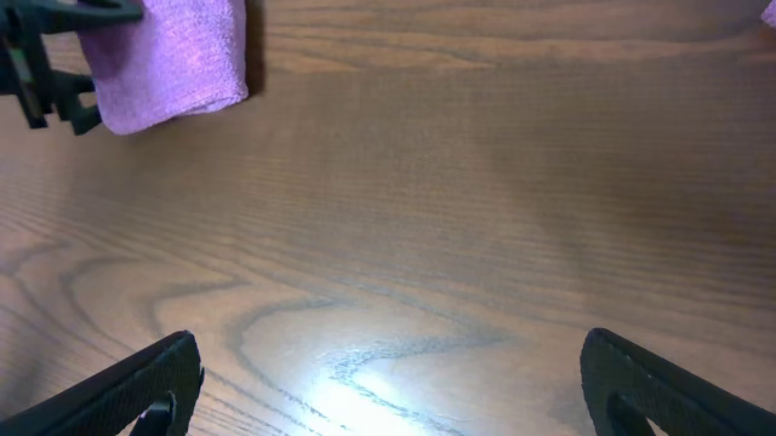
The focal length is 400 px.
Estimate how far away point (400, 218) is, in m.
0.27
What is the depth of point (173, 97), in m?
0.33
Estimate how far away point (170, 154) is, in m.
0.36
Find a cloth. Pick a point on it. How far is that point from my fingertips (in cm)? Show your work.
Where the fingertips would meet: at (383, 360), depth ≈ 9.5 cm
Cloth: at (165, 59), depth ≈ 33.1 cm
Ahead = object depth - fingertip depth = 33.1 - 9.5 = 23.6 cm
Right of the fingertips ≈ -18.6 cm
Down from the fingertips ≈ -16.8 cm
Distance = sqrt(ahead^2 + right^2 + down^2) = sqrt(23.6^2 + (-18.6)^2 + (-16.8)^2) = 34.4 cm
